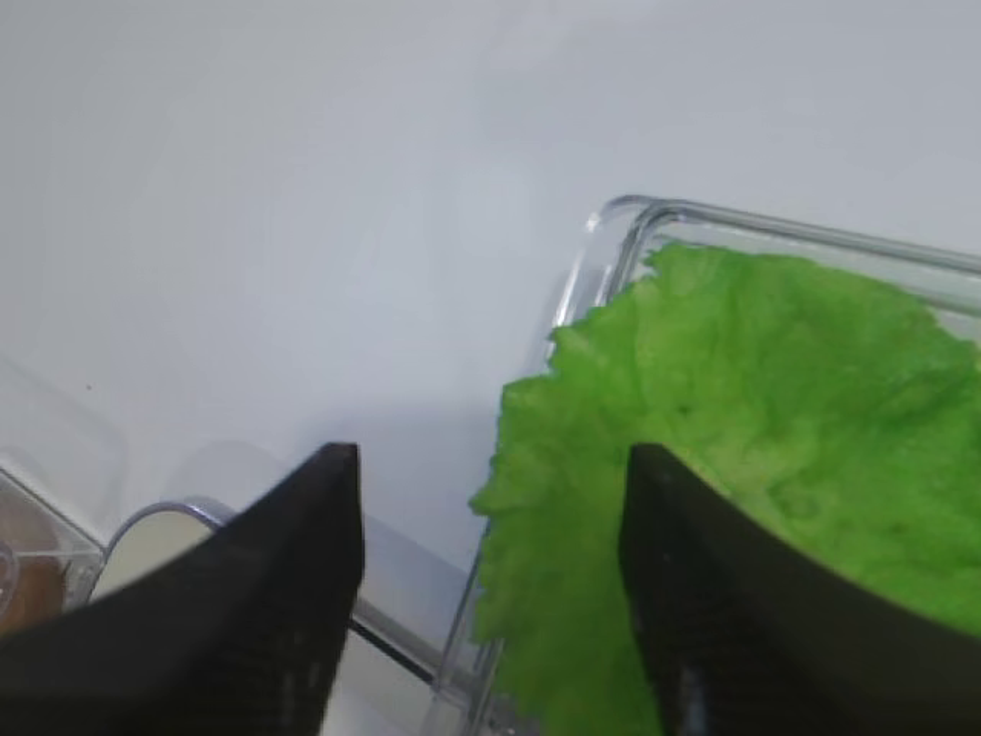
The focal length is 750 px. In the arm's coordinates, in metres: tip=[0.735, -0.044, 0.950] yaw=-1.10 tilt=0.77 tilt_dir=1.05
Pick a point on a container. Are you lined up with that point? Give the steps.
Container: pixel (666, 221)
Spot straight below the gripper: (560, 504)
Offset right in the picture ≈ 0.022 m
Offset up in the picture ≈ 0.058 m
Picture right, in the arm's axes = (cos(yaw), sin(yaw)) = (cos(-1.10), sin(-1.10)) = (0.454, -0.891)
Picture up, in the arm's axes = (-sin(yaw), cos(yaw)) = (0.891, 0.454)
Move = offset right × picture right + offset up × picture up = 0.022 × (0.454, -0.891) + 0.058 × (0.891, 0.454) = (0.062, 0.007) m
Target = tip + move = (0.735, -0.044) + (0.062, 0.007) = (0.797, -0.037) m
Length of the move = √(0.062² + 0.007²) = 0.062 m
Lined up (within 0.02 m)? 0.062 ≥ 0.02, so no
